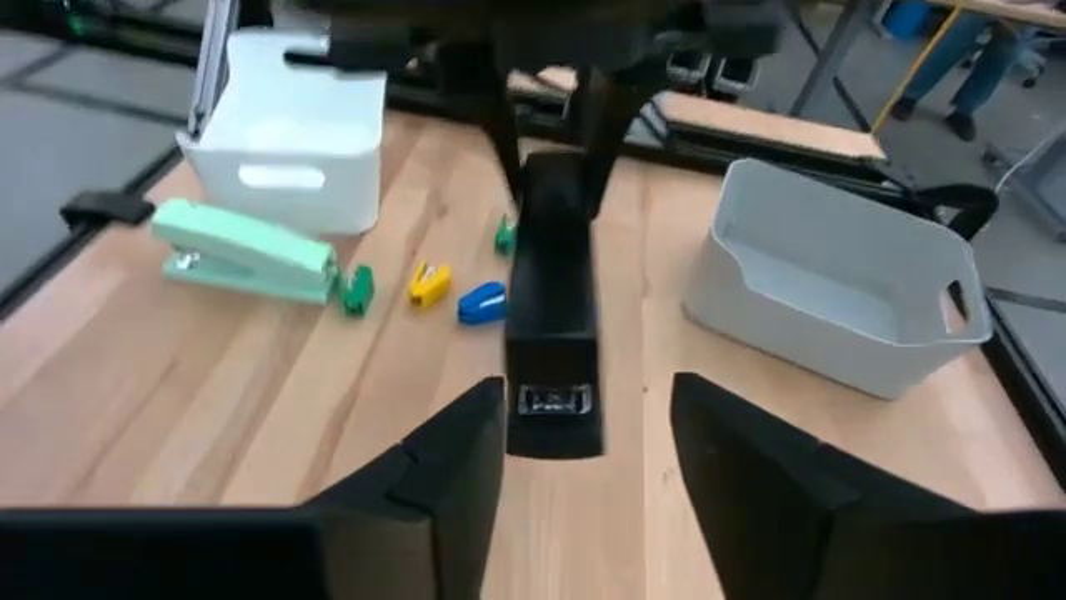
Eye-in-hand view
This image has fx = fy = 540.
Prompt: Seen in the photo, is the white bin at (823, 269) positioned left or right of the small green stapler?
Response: right

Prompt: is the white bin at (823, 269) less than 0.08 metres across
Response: no

